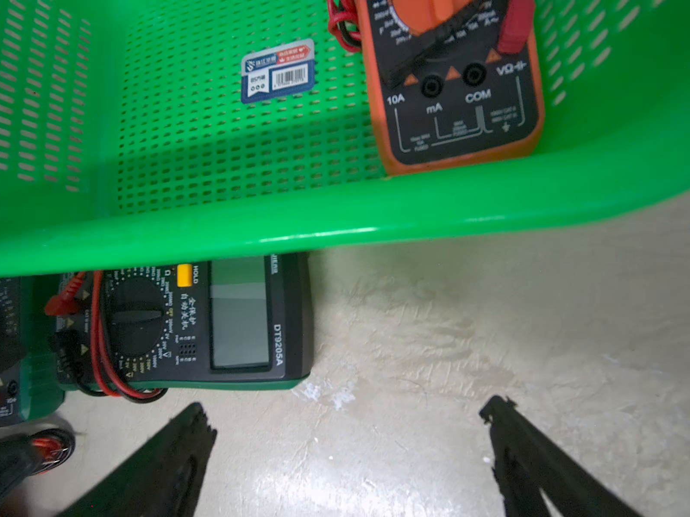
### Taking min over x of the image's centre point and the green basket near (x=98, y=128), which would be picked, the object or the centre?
the object

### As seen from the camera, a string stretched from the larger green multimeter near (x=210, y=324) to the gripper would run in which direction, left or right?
right

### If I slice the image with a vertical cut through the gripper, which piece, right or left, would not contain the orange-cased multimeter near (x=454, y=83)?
left

